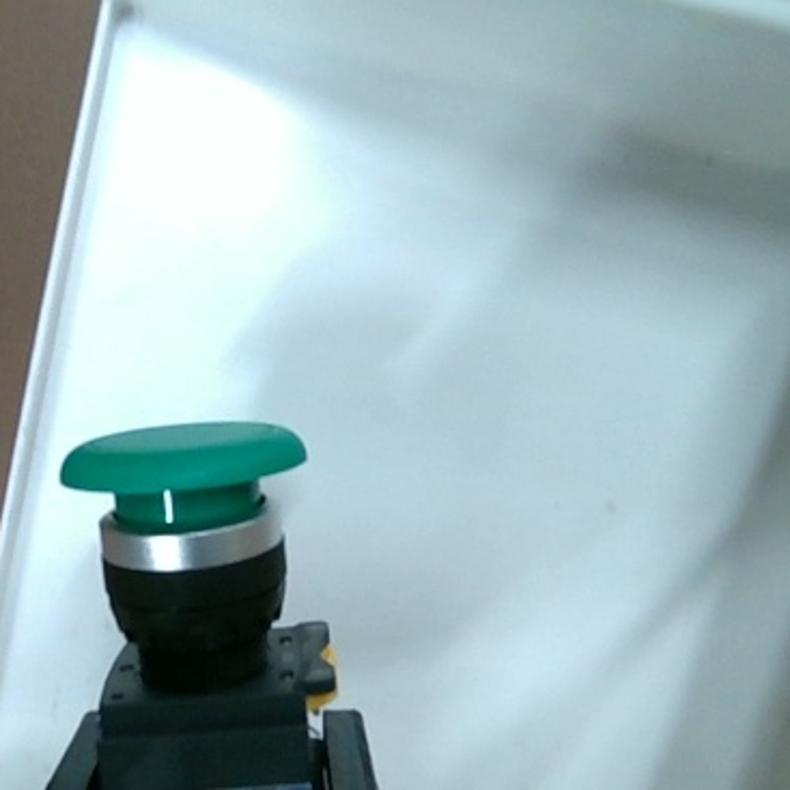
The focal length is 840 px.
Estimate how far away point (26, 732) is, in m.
0.239
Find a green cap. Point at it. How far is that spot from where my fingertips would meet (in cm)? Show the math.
Where the fingertips would meet: at (221, 752), depth ≈ 16.4 cm
Green cap: at (177, 476), depth ≈ 12.2 cm
Ahead = object depth - fingertip depth = 12.2 - 16.4 = -4.2 cm
Right of the fingertips ≈ -0.4 cm
Down from the fingertips ≈ -5.6 cm
Straight-line distance = sqrt(ahead^2 + right^2 + down^2) = sqrt((-4.2)^2 + (-0.4)^2 + (-5.6)^2) = 7.0 cm
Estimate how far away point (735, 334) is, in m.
0.226
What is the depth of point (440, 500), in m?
0.232
